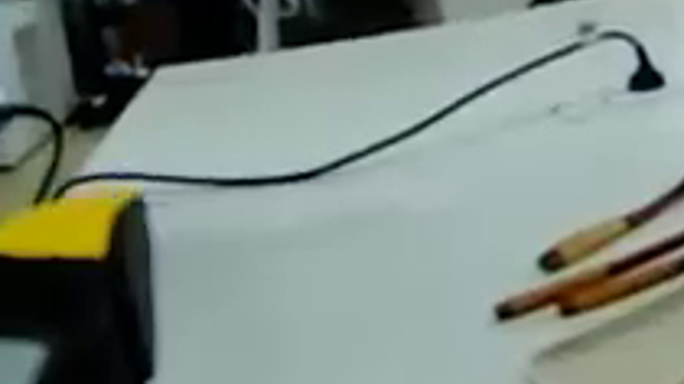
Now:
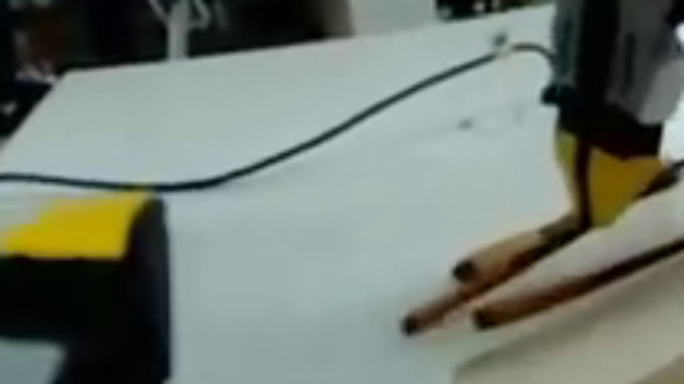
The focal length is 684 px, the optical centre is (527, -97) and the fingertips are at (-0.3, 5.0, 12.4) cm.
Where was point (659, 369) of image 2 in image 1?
out of view
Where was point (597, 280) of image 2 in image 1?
[676, 268]
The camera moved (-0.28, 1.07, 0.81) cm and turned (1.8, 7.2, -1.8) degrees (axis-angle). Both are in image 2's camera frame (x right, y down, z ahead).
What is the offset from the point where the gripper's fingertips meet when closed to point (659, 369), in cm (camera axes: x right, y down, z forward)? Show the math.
Same point in image 1: out of view, so can't triangulate
Estimated depth ~ 20.1 cm
Right of the camera ~ 4.7 cm
Down from the camera ~ 16.8 cm
From the fingertips = (right, down, depth) - fingertips = (4.7, 16.8, 20.1) - (-0.3, 5.0, 12.4) = (5.0, 11.8, 7.7) cm
If I closed now, would that point be between the fingertips? no
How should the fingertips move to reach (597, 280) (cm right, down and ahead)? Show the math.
Same point in image 1: (676, 268)
Lens distortion: too large to triangulate
Estimated depth ~ 28.5 cm
Right of the camera ~ 3.2 cm
Down from the camera ~ 17.7 cm
From the fingertips = (right, down, depth) - fingertips = (3.2, 17.7, 28.5) - (-0.3, 5.0, 12.4) = (3.5, 12.7, 16.1) cm
If I closed now, would that point be between the fingertips? no
